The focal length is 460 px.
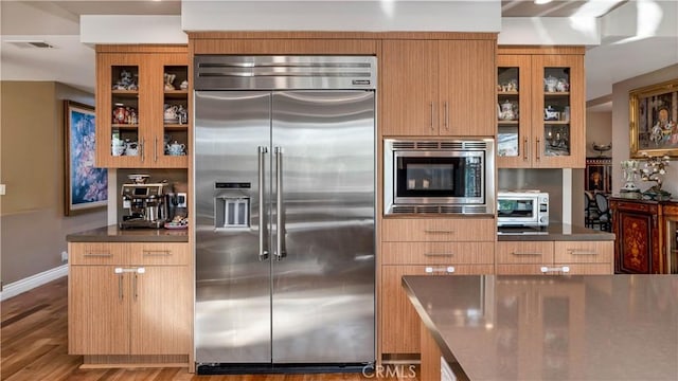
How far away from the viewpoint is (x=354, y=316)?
3109 mm

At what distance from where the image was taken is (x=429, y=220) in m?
3.15

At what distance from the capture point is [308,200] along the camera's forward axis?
3.08m

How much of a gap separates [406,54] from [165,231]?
212 cm

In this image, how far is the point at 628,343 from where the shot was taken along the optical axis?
1145 millimetres

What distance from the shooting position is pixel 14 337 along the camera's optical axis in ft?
12.5

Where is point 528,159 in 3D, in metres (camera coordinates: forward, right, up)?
(3.49, 1.42, 0.24)

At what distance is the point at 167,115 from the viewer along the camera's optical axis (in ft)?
11.2

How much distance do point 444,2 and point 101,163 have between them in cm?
268

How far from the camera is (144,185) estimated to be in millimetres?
3496

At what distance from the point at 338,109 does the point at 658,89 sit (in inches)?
157

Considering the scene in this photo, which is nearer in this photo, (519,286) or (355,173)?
(519,286)

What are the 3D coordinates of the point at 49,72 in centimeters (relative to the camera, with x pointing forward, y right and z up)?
(497, -311, 127)

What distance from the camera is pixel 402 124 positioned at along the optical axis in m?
3.16

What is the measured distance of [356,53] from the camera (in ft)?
10.2

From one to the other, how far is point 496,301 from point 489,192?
1.79 metres

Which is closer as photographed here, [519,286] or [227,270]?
[519,286]

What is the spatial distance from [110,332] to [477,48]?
3.15 meters

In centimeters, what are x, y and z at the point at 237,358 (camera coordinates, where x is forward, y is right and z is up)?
(309, -67, -112)

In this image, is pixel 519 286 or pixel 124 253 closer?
pixel 519 286

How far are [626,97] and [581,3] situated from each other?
3070 millimetres
